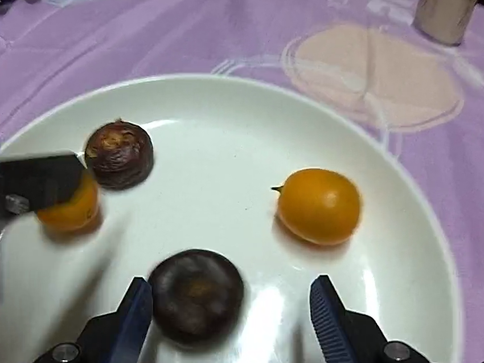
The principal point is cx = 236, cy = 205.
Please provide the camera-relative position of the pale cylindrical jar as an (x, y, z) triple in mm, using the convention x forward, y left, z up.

277, -224, 205

